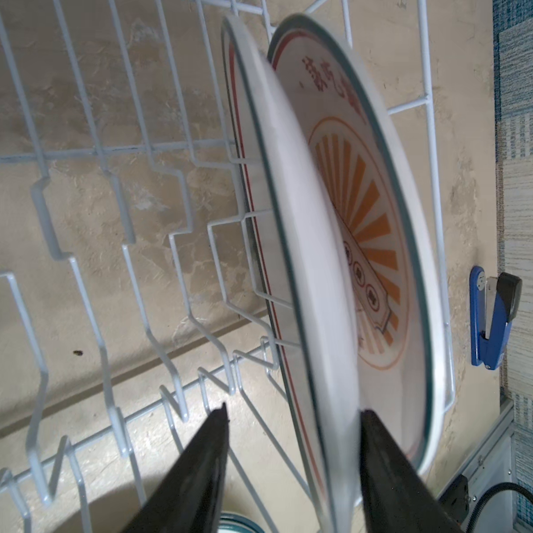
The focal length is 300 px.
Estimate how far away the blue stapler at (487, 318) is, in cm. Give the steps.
True span ≈ 14.3 cm
Opposite edges: (476, 365), (497, 277)
Span in pixels = √((497 − 476)² + (365 − 277)²) = 90 px
Depth = focal length × true span ÷ span in pixels = 300 × 14.3 ÷ 90 = 47.7 cm
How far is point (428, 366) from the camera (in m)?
0.078
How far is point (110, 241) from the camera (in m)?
0.189
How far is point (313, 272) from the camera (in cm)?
6.7
